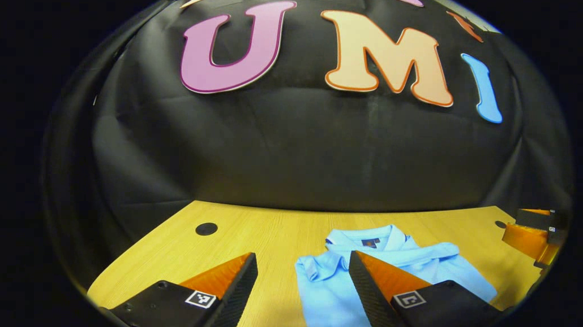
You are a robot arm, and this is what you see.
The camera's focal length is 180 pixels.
**distance from camera to pixel (288, 242)? A rough figure will do.**
331 mm

**Distance of pixel (370, 269) from camera < 200 mm?**
Yes

**How far back from the lens is pixel (317, 153)? A rough figure will do.**
395 mm

**Any idea how far pixel (370, 269) is from pixel (205, 181)? A rough figure will do.**
465 mm

